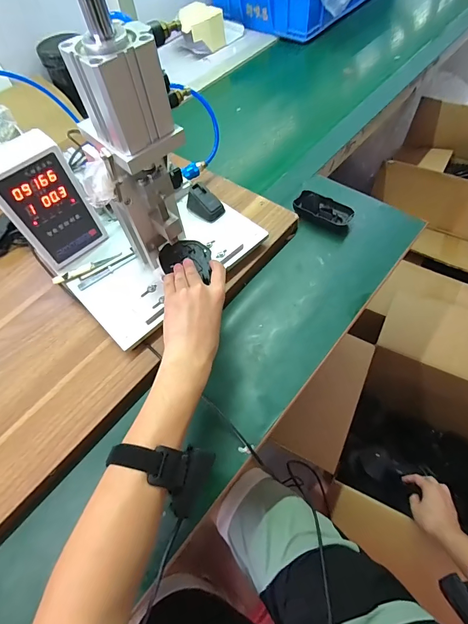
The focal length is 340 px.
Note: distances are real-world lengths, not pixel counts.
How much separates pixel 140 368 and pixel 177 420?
165 millimetres

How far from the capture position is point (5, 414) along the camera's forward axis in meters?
0.48

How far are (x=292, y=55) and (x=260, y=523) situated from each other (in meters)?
1.21

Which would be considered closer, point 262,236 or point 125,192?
point 125,192

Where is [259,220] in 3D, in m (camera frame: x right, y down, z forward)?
(0.047, -0.167, 0.620)

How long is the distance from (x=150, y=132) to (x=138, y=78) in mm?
46

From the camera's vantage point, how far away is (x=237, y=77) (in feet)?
3.23

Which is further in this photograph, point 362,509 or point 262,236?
point 362,509

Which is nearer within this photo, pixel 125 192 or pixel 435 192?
pixel 125 192

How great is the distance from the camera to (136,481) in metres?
0.32

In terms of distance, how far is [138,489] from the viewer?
1.030ft

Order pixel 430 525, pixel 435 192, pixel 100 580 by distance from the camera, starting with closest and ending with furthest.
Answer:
pixel 100 580, pixel 430 525, pixel 435 192

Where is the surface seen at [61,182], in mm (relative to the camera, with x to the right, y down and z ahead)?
(-248, -186, 488)

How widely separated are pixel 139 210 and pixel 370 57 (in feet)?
4.03

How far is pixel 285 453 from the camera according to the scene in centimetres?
77.2

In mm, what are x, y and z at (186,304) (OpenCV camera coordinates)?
(-57, -9, 401)

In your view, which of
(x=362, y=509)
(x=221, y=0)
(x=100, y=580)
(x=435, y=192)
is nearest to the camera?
(x=100, y=580)

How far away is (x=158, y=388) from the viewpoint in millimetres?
371

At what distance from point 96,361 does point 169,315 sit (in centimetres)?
17.5

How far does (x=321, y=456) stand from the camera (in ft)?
2.48

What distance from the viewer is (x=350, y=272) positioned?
577 millimetres

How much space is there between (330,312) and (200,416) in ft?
0.85

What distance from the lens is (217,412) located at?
477 millimetres
